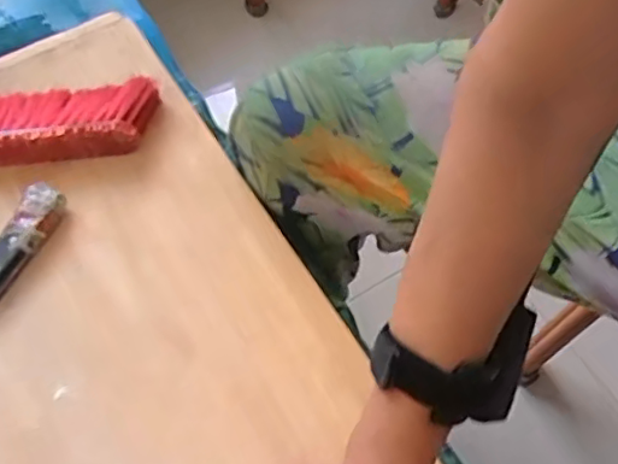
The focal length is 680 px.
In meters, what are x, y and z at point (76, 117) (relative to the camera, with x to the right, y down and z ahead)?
(-0.194, -0.096, 0.563)

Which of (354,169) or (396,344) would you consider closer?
(396,344)

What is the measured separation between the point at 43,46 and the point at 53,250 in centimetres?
23.3

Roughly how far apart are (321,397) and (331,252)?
15.7 cm

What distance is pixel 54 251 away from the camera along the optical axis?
539 mm

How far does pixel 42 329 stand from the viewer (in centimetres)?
50.1

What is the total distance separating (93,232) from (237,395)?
0.602 feet

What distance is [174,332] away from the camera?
50.4 cm

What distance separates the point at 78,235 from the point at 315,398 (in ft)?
0.760

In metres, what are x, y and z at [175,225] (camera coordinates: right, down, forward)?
(-0.108, -0.006, 0.552)

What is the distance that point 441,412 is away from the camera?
1.141 feet

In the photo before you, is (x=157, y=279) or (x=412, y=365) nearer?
(x=412, y=365)

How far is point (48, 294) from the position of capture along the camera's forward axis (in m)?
0.517

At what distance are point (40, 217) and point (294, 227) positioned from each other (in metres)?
0.201

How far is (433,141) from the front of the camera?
0.455m

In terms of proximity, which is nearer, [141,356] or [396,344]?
[396,344]

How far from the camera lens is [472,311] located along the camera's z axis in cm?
32.9

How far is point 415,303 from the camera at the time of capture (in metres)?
0.330

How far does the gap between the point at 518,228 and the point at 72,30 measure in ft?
1.691

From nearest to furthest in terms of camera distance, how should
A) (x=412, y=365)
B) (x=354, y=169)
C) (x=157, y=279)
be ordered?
(x=412, y=365) < (x=354, y=169) < (x=157, y=279)

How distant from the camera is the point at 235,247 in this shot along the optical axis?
21.19 inches

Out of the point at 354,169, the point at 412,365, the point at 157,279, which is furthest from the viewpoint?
the point at 157,279

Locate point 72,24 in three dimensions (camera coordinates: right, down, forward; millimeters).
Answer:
(-236, -207, 671)
